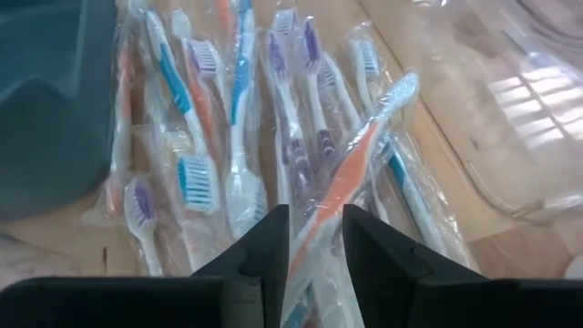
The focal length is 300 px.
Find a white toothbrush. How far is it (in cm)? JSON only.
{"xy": [140, 218], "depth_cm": 15.6}
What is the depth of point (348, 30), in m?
0.21
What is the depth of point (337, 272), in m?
0.13
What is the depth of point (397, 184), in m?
0.16
